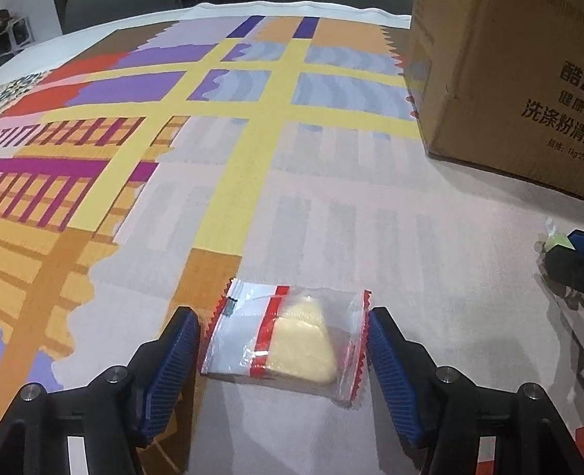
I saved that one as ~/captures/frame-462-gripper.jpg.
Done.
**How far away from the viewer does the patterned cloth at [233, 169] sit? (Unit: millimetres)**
179 mm

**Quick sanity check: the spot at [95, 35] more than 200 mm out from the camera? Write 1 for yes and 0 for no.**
1

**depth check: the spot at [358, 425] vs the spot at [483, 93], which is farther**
the spot at [483, 93]

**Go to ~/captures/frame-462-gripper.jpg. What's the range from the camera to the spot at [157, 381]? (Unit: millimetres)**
74 mm

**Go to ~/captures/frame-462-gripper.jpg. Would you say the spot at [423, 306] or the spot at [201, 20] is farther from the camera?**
the spot at [201, 20]

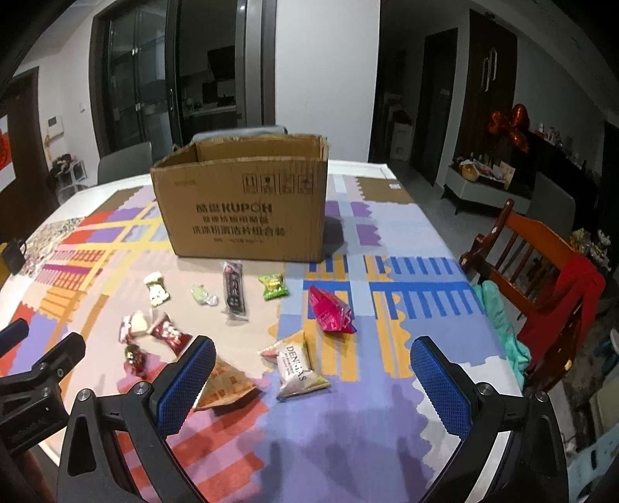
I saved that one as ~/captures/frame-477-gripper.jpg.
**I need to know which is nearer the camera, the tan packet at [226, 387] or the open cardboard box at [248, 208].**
the tan packet

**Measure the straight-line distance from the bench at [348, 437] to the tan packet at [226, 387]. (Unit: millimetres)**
116 mm

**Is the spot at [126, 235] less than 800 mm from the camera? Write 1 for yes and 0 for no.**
1

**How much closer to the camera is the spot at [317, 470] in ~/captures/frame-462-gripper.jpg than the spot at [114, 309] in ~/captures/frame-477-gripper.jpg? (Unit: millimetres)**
167 mm

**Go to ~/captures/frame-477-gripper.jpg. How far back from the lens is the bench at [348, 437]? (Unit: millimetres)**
170 mm

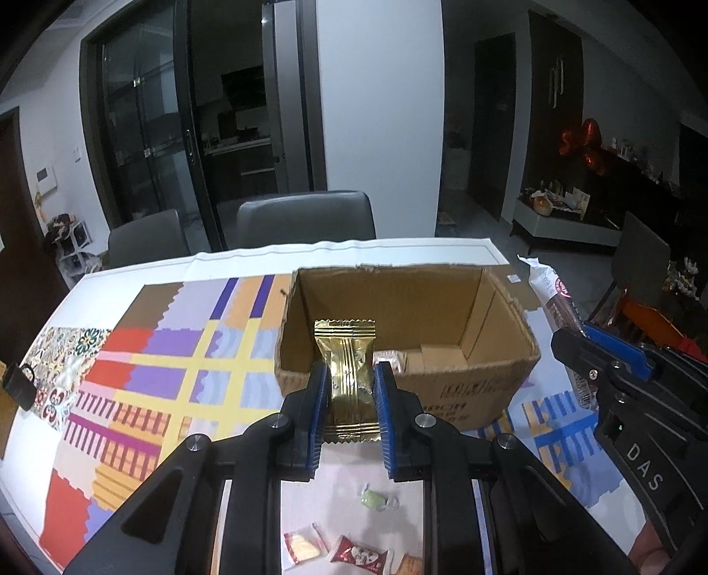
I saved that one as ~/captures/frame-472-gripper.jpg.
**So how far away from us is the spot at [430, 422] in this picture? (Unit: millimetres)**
74 mm

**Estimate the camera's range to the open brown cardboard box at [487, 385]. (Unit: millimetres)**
210 mm

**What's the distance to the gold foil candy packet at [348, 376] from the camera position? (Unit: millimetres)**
117 mm

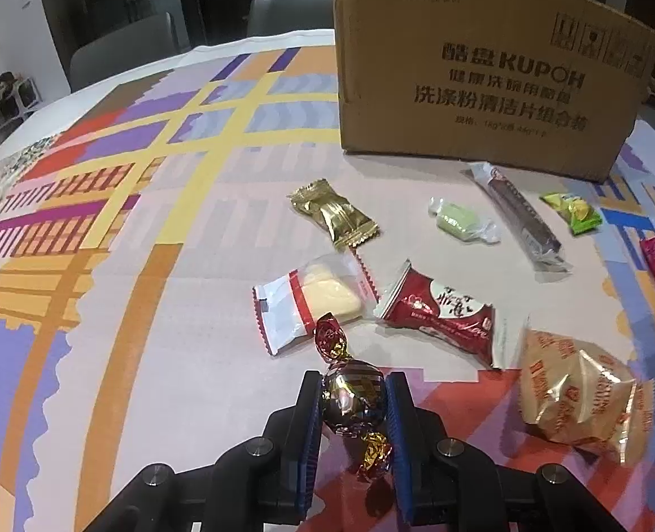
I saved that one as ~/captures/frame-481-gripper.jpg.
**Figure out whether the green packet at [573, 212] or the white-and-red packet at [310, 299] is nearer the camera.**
the white-and-red packet

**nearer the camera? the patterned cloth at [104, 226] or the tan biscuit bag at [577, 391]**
the tan biscuit bag

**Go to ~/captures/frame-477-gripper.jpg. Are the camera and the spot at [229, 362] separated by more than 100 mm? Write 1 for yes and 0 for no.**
1

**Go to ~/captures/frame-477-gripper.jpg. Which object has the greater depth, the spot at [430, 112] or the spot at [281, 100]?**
the spot at [430, 112]

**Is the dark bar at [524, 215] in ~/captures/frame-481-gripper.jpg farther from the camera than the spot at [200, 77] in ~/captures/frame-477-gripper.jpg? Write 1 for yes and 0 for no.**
0

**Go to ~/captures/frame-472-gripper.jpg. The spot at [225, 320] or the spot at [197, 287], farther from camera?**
the spot at [197, 287]

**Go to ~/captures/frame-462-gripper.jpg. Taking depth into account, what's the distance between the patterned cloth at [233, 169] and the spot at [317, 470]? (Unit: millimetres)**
157 mm

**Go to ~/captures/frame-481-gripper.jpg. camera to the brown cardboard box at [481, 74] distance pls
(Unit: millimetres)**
186 mm

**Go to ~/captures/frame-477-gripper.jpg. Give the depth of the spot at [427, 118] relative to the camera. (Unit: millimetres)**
2492 mm

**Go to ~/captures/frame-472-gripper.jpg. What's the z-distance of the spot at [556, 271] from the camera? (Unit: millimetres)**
1797 mm

